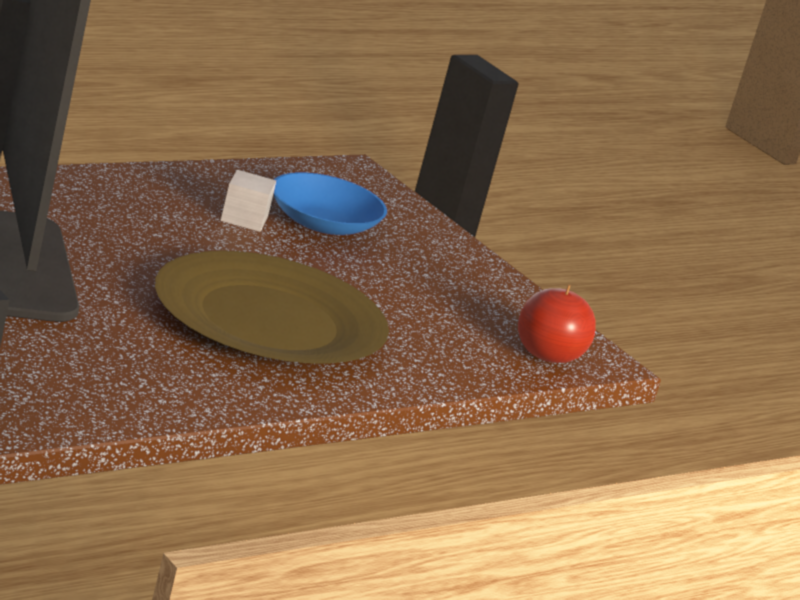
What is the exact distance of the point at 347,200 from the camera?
2.650m

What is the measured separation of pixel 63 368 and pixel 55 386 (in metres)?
0.038

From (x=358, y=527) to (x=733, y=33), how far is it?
4.629m

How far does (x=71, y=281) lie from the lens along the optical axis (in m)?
2.302

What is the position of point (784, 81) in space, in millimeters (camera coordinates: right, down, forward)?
(867, -493, 5371)

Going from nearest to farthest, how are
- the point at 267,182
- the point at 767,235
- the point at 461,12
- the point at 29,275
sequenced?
the point at 29,275 → the point at 267,182 → the point at 767,235 → the point at 461,12

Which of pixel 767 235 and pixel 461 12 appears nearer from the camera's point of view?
pixel 767 235

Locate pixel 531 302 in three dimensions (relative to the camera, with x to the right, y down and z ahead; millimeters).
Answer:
(133, 3, 2408)

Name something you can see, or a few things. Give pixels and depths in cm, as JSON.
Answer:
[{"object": "plate", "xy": [271, 307], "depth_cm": 237.4}, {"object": "cube", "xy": [248, 200], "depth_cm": 253.5}]

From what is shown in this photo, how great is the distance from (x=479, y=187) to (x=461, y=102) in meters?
0.156

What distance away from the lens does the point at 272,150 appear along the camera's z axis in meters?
4.701

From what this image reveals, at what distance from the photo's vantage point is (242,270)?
2421 mm

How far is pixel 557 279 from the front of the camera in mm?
4466

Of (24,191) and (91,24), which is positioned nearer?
(24,191)

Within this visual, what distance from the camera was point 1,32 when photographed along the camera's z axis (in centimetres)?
218.1

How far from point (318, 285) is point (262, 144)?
91.11 inches

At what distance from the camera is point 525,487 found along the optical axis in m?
3.686

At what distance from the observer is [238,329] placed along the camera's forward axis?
7.581 ft
